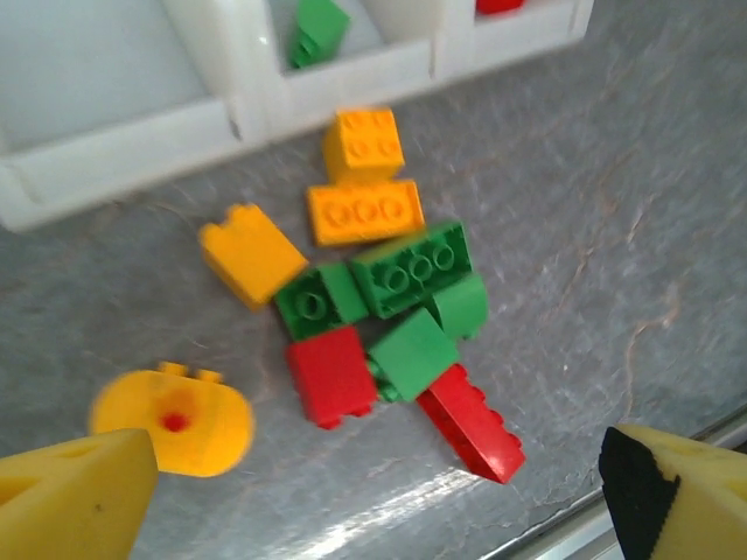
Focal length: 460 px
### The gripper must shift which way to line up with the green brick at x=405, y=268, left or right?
Easy: right.

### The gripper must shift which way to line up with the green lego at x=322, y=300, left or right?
Easy: left.

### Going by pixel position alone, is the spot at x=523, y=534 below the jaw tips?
Yes.

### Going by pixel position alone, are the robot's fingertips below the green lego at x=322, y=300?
Yes.

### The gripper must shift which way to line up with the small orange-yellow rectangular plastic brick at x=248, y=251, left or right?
Easy: left.

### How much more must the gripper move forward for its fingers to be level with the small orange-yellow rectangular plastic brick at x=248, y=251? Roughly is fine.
Something like 5 inches.

